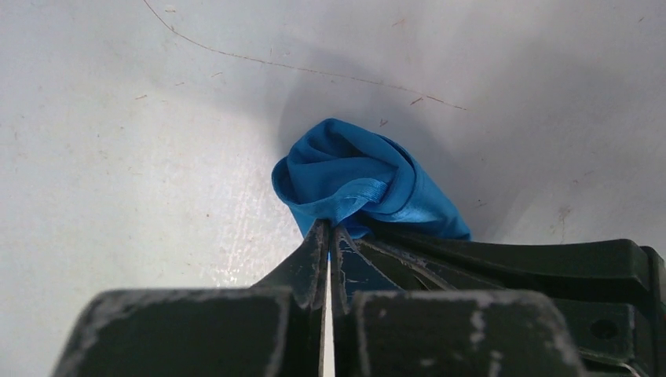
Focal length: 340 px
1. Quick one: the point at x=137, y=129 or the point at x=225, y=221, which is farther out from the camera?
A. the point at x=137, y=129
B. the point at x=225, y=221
B
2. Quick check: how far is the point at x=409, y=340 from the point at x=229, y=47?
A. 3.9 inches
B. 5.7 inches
B
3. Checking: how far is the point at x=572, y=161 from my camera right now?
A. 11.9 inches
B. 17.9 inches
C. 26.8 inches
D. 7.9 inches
D
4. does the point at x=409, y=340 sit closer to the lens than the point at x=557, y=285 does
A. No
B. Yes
B
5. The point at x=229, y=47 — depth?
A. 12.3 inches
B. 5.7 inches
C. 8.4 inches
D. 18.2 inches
B
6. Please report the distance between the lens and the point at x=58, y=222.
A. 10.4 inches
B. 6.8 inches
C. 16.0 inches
B
